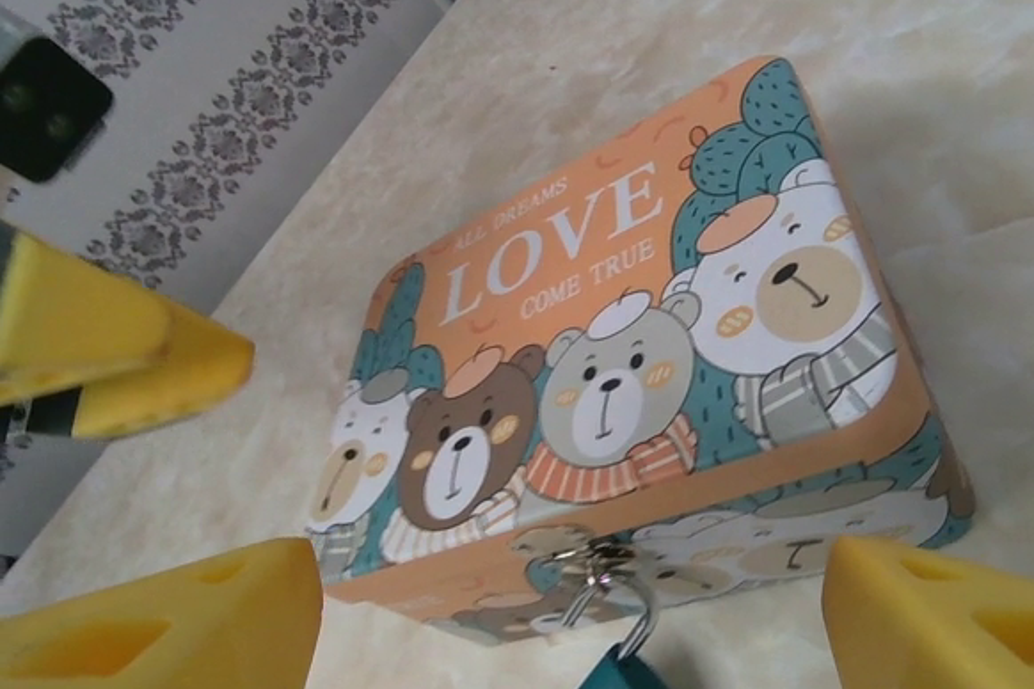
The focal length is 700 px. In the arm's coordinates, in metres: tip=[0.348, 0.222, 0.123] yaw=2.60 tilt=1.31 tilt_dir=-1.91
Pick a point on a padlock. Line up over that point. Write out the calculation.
Padlock: at (626, 688)
Where the gripper would land: below the image
Gap right in the image ≈ -0.048 m
Gap up in the image ≈ 0.016 m
Image right, in the arm's axes = (cos(yaw), sin(yaw)) = (cos(2.60), sin(2.60)) = (-0.857, 0.516)
Image up, in the arm's axes = (-sin(yaw), cos(yaw)) = (-0.516, -0.857)
Move = gap right × image right + gap up × image up = -0.048 × (-0.857, 0.516) + 0.016 × (-0.516, -0.857) = (0.033, -0.038) m
New position = tip + move = (0.348, 0.222) + (0.033, -0.038) = (0.381, 0.184) m
Length of the move = √(0.033² + (-0.038)²) = 0.050 m
Lined up before moving (within 0.02 m)? 0.050 ≥ 0.02, so no
